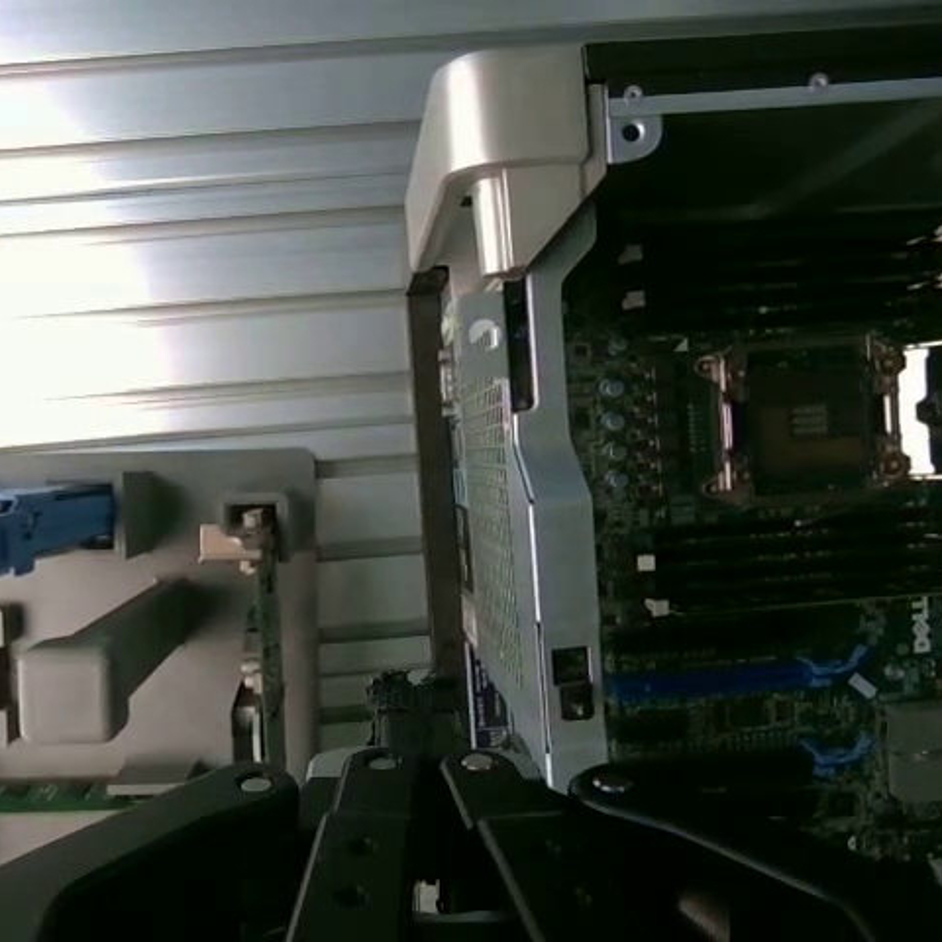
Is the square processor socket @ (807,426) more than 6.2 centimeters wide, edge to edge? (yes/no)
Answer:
yes
